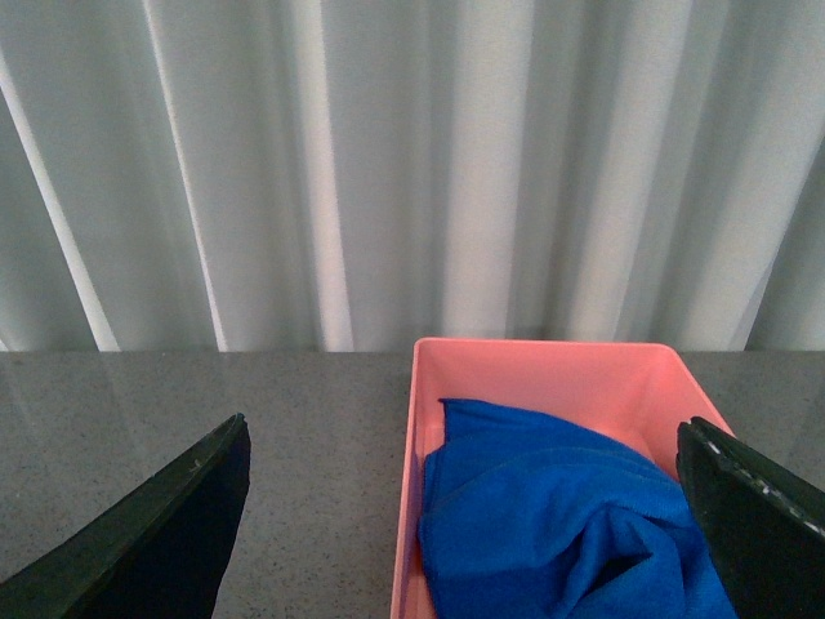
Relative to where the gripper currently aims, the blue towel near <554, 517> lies 9.6cm to the right and 24.8cm down.
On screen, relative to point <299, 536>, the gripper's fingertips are higher.
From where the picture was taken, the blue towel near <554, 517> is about 37.7cm away.
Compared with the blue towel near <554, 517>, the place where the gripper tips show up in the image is higher.
